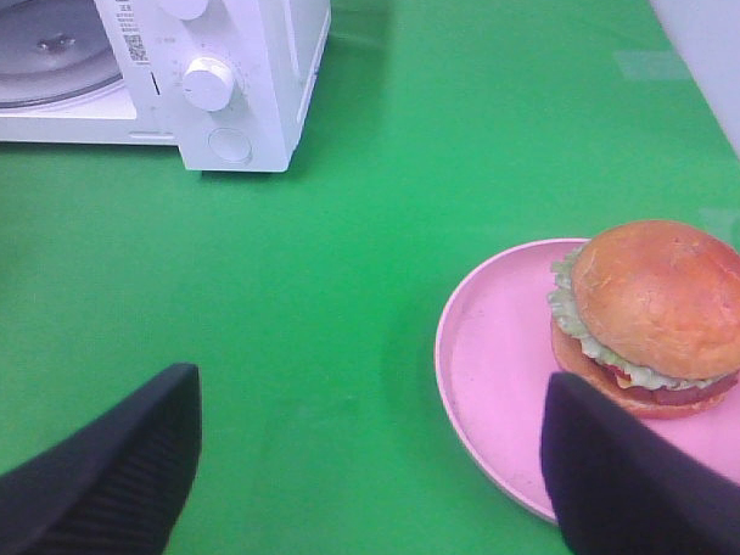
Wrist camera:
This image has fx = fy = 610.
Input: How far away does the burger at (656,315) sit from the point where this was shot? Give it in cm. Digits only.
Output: 33.2
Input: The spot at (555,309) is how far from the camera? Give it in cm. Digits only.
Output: 38.0
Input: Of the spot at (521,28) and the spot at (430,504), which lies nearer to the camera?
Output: spot at (430,504)
